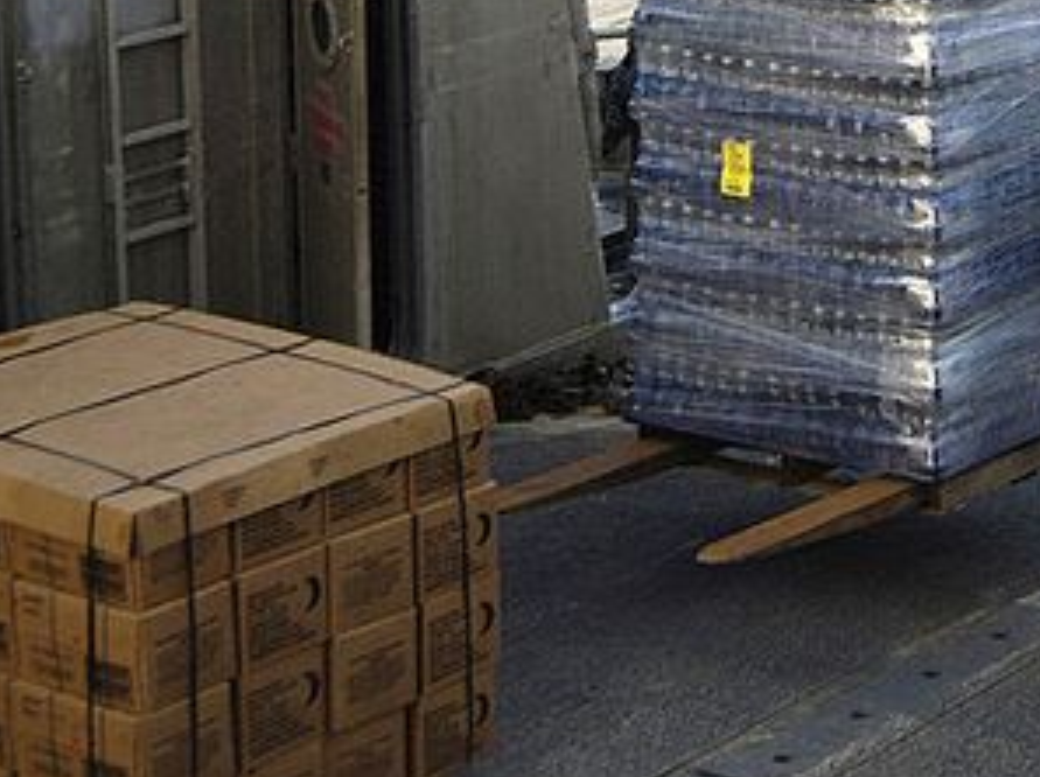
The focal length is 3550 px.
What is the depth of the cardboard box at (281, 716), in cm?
705.1
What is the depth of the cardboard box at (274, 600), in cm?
700.4
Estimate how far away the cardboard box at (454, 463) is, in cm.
736.7
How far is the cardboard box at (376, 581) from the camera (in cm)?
719.9
